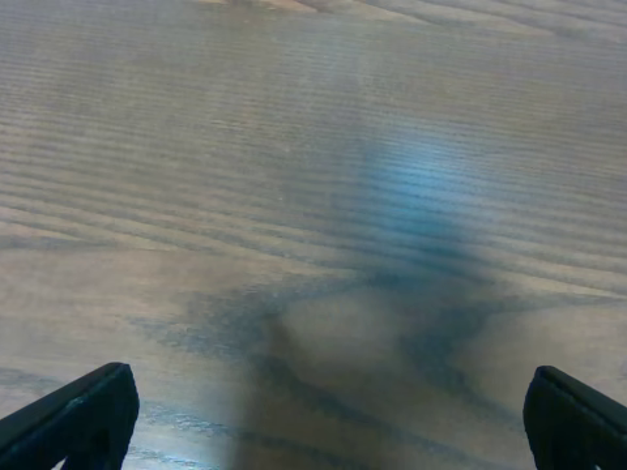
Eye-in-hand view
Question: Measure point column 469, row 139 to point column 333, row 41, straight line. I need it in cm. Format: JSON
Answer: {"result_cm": 10.7}

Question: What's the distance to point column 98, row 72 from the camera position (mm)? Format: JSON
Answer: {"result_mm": 256}

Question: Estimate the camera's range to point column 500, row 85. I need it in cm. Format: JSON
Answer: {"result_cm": 25.5}

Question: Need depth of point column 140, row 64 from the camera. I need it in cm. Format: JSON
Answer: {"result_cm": 25.9}

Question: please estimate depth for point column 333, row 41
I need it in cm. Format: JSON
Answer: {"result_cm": 26.9}

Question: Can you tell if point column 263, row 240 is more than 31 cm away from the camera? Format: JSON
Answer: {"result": false}

